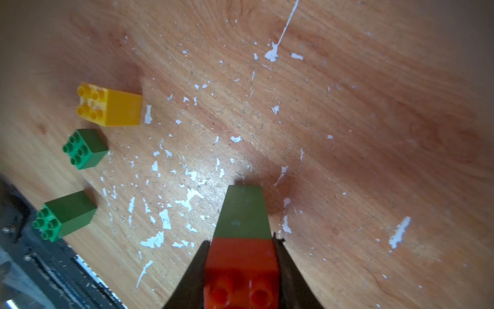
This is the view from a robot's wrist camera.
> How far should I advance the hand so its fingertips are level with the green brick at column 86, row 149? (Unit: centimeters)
11 cm
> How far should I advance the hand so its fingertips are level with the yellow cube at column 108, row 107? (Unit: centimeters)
9 cm
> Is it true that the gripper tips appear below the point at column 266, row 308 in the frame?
no
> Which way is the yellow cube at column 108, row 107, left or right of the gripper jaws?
left
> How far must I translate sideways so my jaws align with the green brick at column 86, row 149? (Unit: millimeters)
left 175 mm
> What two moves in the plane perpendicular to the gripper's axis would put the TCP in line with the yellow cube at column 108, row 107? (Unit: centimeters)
left 12 cm and up 5 cm
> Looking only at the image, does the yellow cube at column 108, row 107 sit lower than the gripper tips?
no
